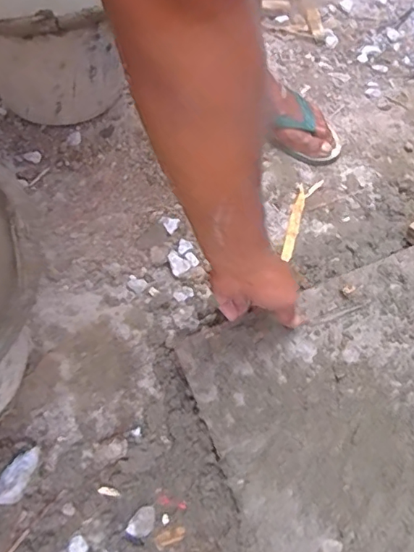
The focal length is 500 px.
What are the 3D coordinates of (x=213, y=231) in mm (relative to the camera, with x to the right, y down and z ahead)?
(7, -39, 429)

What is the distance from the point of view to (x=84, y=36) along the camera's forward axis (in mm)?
664

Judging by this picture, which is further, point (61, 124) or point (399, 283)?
point (61, 124)

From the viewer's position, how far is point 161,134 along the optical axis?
1.163 ft

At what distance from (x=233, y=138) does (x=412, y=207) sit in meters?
0.500

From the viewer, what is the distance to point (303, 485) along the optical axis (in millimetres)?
502

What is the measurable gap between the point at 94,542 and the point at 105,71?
1.998ft

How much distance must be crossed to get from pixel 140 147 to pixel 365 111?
0.419 metres

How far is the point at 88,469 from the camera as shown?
0.538 meters

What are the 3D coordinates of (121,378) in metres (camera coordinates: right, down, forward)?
(-0.095, 0.113, 0.584)

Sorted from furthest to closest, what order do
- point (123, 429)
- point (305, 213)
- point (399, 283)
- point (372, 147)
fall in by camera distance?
point (372, 147)
point (305, 213)
point (399, 283)
point (123, 429)

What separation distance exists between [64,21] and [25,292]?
15.72 inches

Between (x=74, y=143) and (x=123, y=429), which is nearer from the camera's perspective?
(x=123, y=429)

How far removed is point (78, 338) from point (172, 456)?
172mm

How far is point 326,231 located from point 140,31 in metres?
0.483

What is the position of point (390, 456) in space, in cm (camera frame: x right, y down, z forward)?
(18.6, 18.2, 51.1)

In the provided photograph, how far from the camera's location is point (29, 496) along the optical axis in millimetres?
516

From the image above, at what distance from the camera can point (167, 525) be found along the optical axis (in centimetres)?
51.2

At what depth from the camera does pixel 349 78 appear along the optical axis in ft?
3.066

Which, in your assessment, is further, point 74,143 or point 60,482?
point 74,143

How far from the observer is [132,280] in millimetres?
660

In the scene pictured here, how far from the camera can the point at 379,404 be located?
54.1cm

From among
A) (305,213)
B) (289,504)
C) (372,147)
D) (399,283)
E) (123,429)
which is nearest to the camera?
(289,504)
